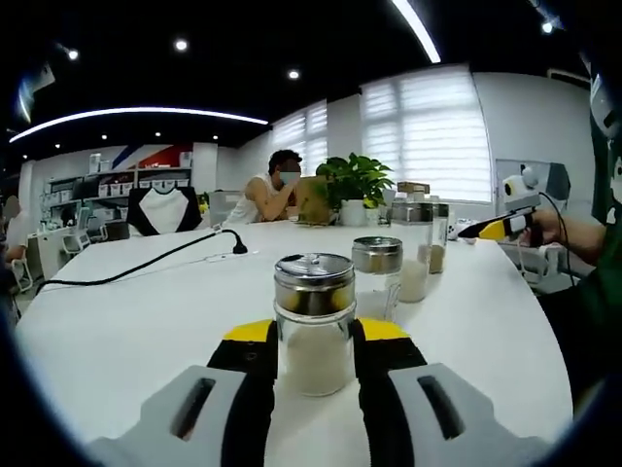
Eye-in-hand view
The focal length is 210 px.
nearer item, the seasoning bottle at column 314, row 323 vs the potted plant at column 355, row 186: The seasoning bottle.
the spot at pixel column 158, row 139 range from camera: 11 feet.
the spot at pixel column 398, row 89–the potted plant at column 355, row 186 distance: 7 feet.
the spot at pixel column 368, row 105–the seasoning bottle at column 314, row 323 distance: 10 feet.
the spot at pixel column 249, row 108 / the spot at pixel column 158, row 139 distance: 8 feet.
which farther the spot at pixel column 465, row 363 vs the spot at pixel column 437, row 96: The spot at pixel column 437, row 96.
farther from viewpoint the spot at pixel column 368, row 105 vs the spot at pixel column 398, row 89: The spot at pixel column 368, row 105.
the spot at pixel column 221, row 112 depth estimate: 10 feet.
